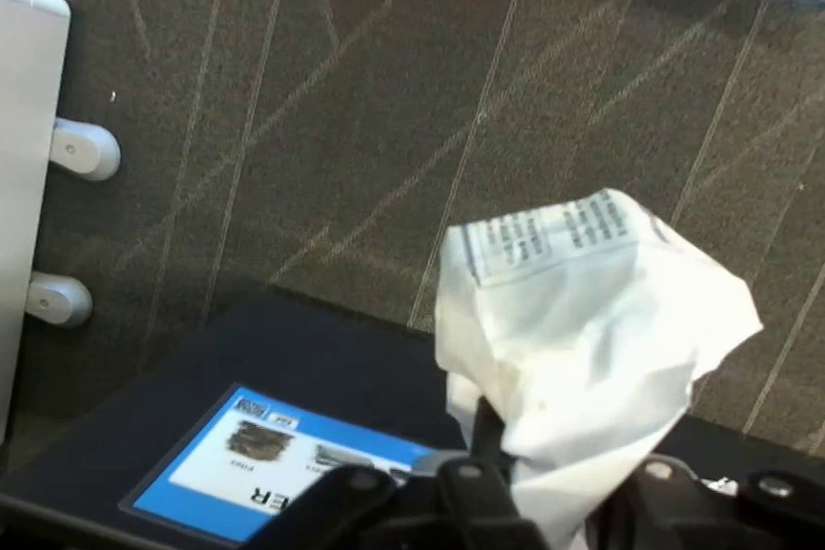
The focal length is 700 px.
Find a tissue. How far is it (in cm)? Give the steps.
Position in the image: (573, 332)
Edge pixels: (436, 298), (669, 429)
Size in pixels = sqrt((669 - 436)^2 + (429 - 298)^2) = 267 px
True size: about 5.2 cm
Depth = focal length * true size / size in pixels = 700 * 5.2 / 267 = 13.6 cm
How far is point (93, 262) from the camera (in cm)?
113.1
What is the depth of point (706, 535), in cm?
10.4
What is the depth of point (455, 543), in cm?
9.8
